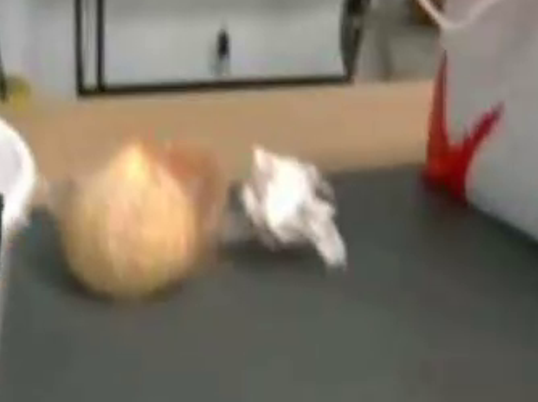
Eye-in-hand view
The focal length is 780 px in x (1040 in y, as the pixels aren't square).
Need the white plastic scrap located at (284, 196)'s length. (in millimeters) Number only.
59
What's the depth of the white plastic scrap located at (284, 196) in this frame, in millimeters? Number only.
457
